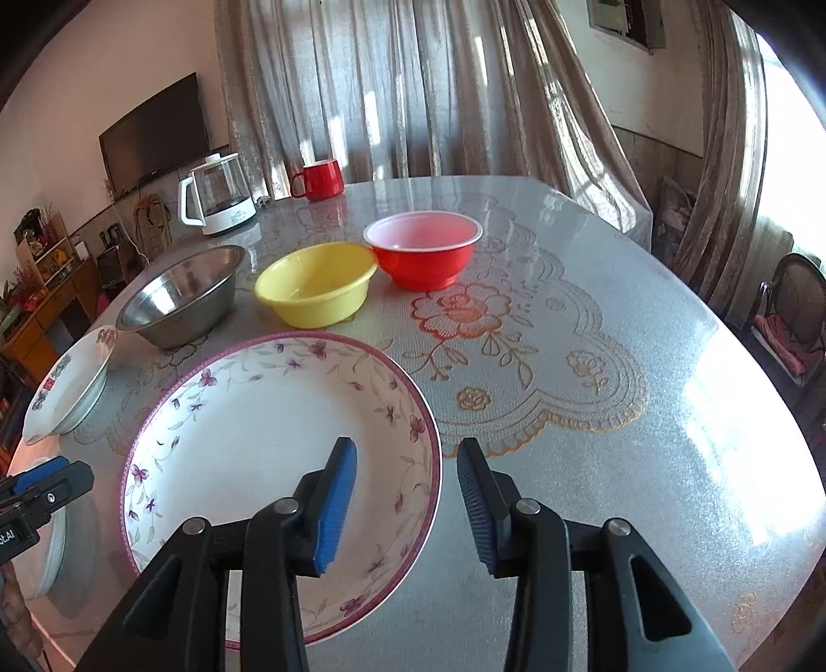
Prompt: In standard image coordinates, is the x value of the white electric kettle less than half the image width?
Response: yes

Prompt: To keep the white electric kettle in view, which half of the photo should you cover, the right or left?
Response: right

